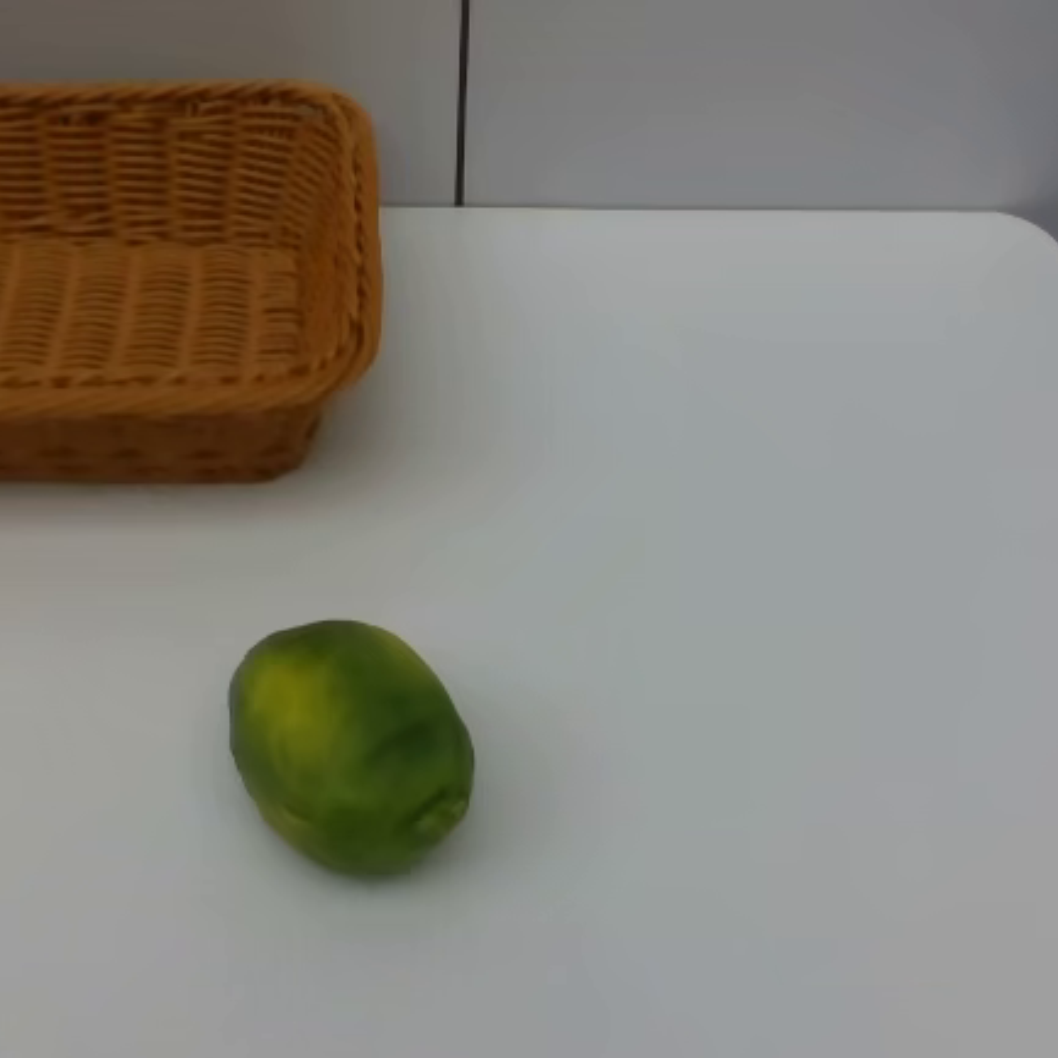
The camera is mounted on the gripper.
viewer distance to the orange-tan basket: 23 inches
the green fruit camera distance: 15 inches
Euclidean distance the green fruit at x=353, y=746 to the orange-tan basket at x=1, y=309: 12 inches
